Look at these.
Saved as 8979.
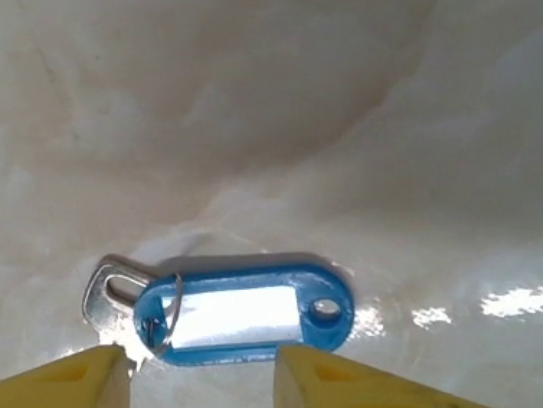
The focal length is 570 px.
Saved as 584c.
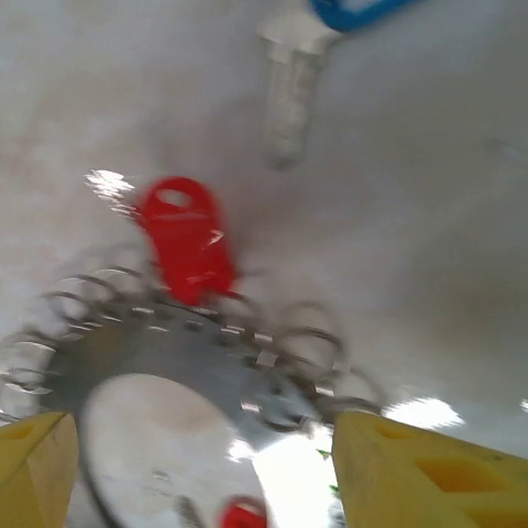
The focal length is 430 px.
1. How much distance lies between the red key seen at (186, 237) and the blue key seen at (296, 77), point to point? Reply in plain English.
distance from the red key seen at (186, 237) to the blue key seen at (296, 77) is roughly 53 mm
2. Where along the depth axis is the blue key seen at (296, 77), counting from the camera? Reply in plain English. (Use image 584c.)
From the lens, the blue key seen at (296, 77) is about 117 mm away.
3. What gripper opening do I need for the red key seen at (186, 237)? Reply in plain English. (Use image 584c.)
The red key seen at (186, 237) is roughly 20 mm across.
